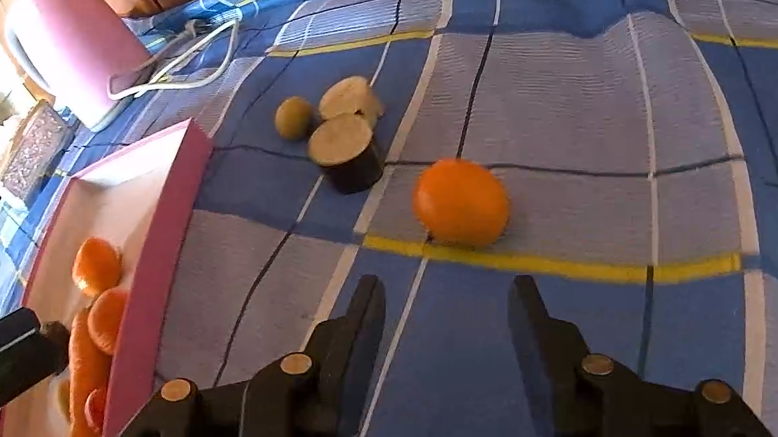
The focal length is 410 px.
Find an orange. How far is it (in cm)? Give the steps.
Pixel: (460, 200)
Endpoints: (413, 196), (508, 208)
Apparent size = √((508 - 413)² + (208 - 196)²) = 96 px
Real size ≈ 3.9 cm
Depth = focal length · real size / apparent size = 410 · 3.9 / 96 = 16.7 cm
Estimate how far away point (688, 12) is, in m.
0.222
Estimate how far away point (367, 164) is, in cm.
20.1
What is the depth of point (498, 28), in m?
0.258
